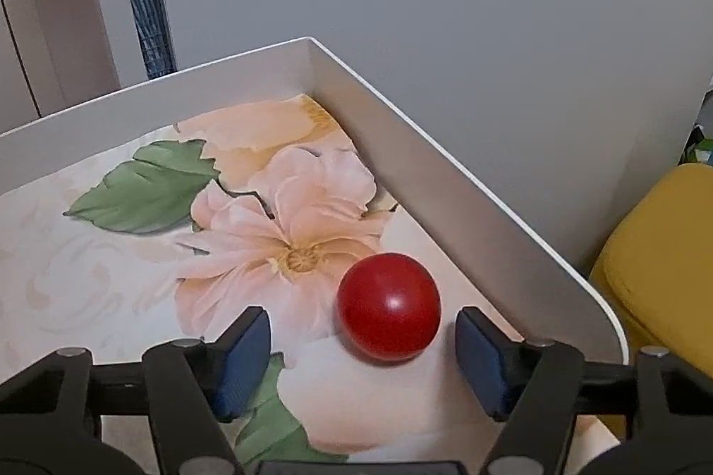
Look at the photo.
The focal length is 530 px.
- I need the width of the small red fruit at pixel (388, 306). (Unit: cm)
- 3.1 centimetres.
- What's the range from the camera to the small red fruit at pixel (388, 306)? (Unit: cm)
- 15.0 centimetres.
